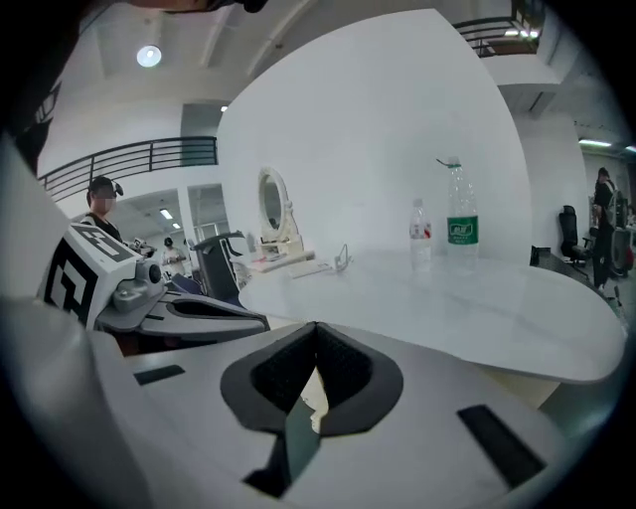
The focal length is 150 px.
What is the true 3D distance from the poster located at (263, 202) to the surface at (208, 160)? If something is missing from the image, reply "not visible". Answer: not visible
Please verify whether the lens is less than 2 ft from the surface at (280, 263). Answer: nope
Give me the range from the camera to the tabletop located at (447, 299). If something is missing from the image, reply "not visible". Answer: 0.9 ft
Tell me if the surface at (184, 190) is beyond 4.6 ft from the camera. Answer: yep
